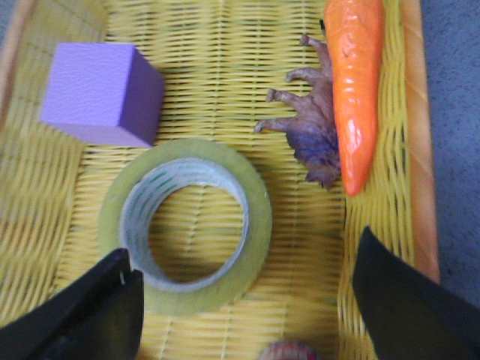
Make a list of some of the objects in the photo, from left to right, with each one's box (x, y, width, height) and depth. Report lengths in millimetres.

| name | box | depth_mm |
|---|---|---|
| yellow wicker basket | [0, 0, 439, 360] | 321 |
| purple cube | [40, 43, 124, 103] | 256 |
| clear tape roll | [98, 140, 174, 176] | 244 |
| brown toy animal | [255, 34, 85, 155] | 261 |
| orange plastic carrot | [324, 0, 60, 196] | 248 |

